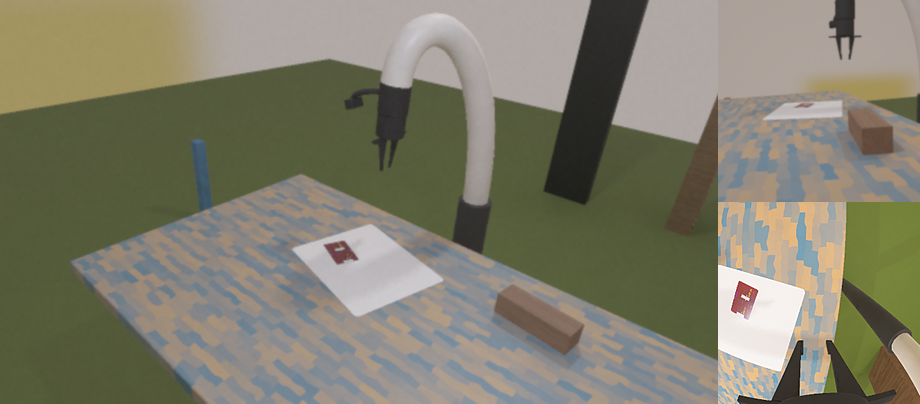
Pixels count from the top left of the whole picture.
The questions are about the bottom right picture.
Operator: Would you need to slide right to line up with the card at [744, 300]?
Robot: no
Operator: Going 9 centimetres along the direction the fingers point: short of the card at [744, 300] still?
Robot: yes
